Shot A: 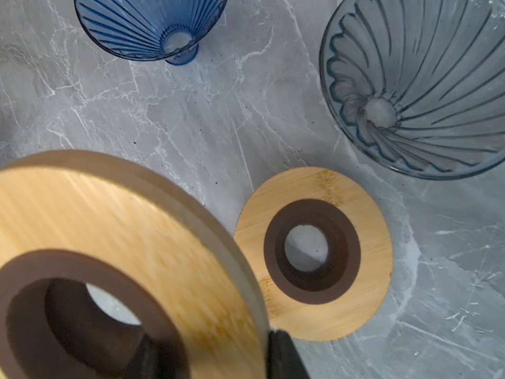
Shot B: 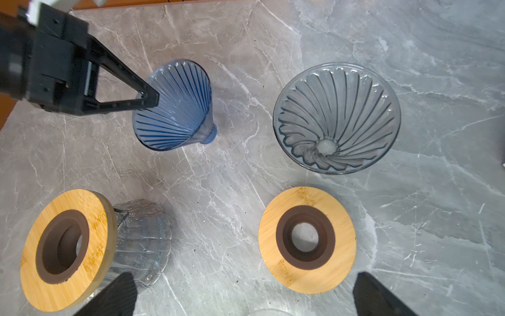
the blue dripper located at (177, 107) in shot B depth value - 27.2cm
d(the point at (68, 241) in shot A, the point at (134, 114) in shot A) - 20.5cm
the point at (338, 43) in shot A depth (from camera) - 19.3cm
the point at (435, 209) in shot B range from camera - 23.0cm
